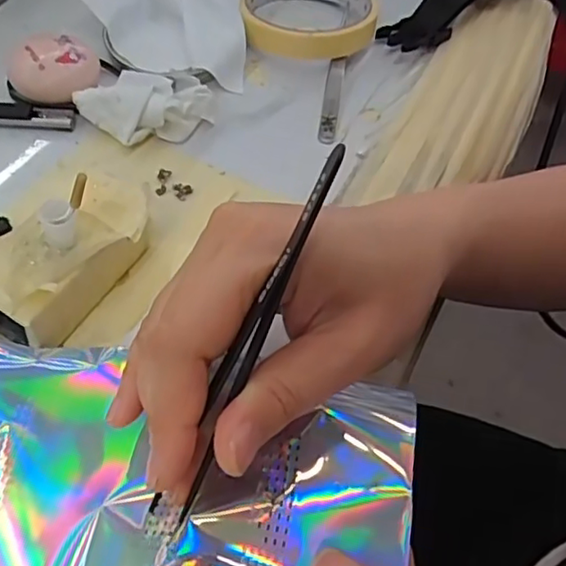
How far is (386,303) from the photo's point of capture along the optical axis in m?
0.20

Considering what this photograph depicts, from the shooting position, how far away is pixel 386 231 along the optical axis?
21.0cm

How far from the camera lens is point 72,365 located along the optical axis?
23.5cm

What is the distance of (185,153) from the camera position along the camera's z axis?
325mm

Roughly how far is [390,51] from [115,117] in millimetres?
189

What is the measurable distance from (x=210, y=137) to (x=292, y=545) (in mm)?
215

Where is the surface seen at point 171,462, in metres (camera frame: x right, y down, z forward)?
(-0.032, 0.052, 0.170)

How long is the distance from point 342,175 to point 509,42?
0.18 meters

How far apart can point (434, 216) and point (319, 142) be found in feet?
0.43

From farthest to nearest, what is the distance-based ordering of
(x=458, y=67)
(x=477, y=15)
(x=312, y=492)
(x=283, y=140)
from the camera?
(x=477, y=15)
(x=458, y=67)
(x=283, y=140)
(x=312, y=492)

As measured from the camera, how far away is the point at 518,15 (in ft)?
1.47

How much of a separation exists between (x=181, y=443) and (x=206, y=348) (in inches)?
1.12

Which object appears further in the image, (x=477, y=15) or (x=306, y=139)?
(x=477, y=15)

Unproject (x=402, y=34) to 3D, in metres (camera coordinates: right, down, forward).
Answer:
(0.075, -0.157, 0.401)

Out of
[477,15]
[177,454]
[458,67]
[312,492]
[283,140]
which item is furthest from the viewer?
[477,15]

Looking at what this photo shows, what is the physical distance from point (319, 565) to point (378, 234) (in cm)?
10.8

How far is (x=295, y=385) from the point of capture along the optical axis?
0.18m

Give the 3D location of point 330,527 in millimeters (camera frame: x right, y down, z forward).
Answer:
(16, 85, 212)

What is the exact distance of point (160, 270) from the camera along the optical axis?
0.28 m

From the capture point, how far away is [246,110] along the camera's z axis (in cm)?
35.6

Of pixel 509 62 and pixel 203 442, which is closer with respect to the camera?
pixel 203 442

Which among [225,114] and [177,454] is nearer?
[177,454]

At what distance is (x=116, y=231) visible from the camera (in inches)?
9.62
